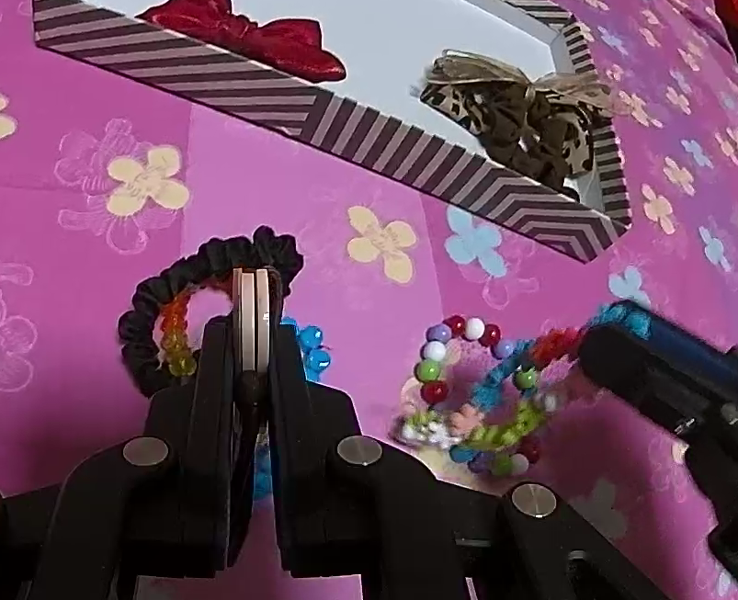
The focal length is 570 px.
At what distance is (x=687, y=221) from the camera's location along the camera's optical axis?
1.301 feet

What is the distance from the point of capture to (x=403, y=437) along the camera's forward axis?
0.22 m

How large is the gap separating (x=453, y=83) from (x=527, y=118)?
0.05m

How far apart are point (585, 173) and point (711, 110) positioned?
0.37 metres

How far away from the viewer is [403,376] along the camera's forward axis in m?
0.23

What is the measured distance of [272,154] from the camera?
257 mm

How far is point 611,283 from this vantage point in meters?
0.32

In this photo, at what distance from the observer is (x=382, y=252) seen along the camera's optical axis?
0.26 meters

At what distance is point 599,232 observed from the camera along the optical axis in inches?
11.32

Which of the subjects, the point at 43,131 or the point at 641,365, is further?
the point at 43,131

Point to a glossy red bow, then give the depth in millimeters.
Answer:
[252,34], 258 millimeters

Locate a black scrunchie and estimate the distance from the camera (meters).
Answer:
[159, 293], 0.183 meters

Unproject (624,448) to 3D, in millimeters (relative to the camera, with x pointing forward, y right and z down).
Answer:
(266, 134, 79)

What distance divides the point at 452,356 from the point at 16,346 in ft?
0.58

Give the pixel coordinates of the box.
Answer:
(197,76)

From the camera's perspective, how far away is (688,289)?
354 mm

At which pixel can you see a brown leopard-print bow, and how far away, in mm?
(517, 118), 307 mm

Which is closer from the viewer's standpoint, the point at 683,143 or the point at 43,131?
the point at 43,131

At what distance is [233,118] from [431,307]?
0.13 metres

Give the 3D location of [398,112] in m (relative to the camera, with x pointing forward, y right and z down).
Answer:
(0.305, 0.019, -0.103)

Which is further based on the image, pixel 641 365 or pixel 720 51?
pixel 720 51
